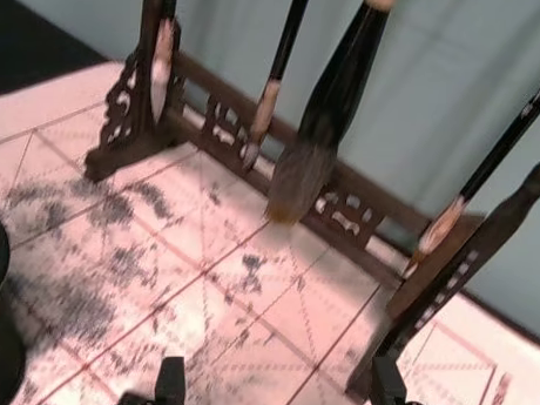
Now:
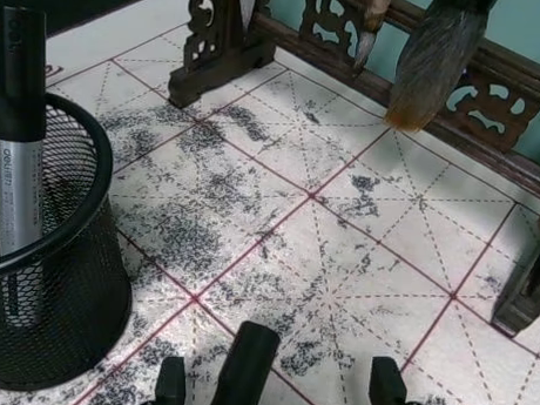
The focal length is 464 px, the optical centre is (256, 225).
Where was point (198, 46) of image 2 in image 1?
[114, 130]
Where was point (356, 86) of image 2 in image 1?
[247, 179]
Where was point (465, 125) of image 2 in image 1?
[330, 223]
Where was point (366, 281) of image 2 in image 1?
[243, 353]
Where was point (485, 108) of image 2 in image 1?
[345, 212]
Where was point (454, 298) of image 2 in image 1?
[317, 370]
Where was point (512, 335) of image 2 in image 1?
[361, 404]
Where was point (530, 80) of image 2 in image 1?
[372, 197]
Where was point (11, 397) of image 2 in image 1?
out of view
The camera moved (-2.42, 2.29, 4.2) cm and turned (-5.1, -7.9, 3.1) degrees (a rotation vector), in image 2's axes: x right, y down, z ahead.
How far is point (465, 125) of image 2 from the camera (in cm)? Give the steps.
Match in image 1: (330, 223)
Lens distortion: small
Without the rotation = (330, 223) rotated by (5.1, 7.9, -3.1) degrees = (397, 175)
Disparity in x = 397 - 465 = -68 px
Pixels from centre = 397 - 256 = 141 px
Depth = (focal length * move right - pixels from centre * move ahead) / disparity = (464 * (-2.42) - 141 * 4.2) / (-68) = (-1122.88 - 592.2) / (-68) = -1715.08 / (-68) = 25.2 cm
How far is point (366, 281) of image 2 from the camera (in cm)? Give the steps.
Match in image 1: (243, 353)
Lens distortion: small
Without the rotation = (243, 353) rotated by (5.1, 7.9, -3.1) degrees = (313, 309)
Disparity in x = 313 - 366 = -53 px
Pixels from centre = 313 - 256 = 57 px
Depth = (focal length * move right - pixels from centre * move ahead) / disparity = (464 * (-2.42) - 57 * 4.2) / (-53) = (-1122.88 - 239.4) / (-53) = -1362.28 / (-53) = 25.7 cm
